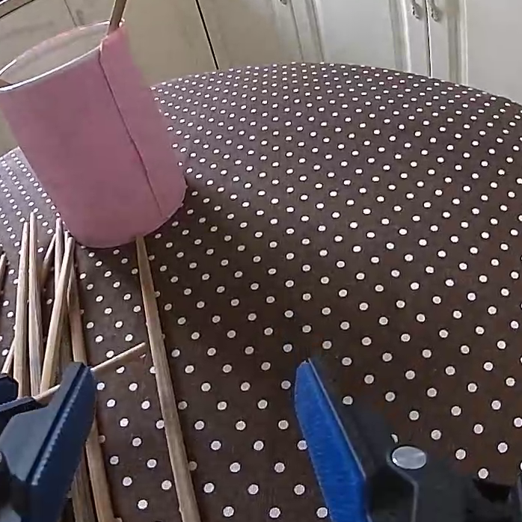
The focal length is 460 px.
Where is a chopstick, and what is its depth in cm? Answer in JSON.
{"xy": [185, 492], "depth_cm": 15.1}
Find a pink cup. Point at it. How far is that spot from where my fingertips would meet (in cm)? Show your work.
Where the fingertips would meet: pixel (197, 382), depth ≈ 12.9 cm
Pink cup: pixel (86, 121), depth ≈ 21.4 cm
Forward = object depth − fingertip depth = 21.4 − 12.9 = 8.5 cm
Right of the fingertips ≈ -5.3 cm
Down from the fingertips ≈ -10.1 cm
Straight-line distance = √(forward² + right² + down²) = √(8.5² + (-5.3)² + (-10.1)²) = 14.2 cm
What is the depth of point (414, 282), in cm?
18.7
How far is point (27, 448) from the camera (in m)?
0.081
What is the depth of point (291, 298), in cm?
20.2
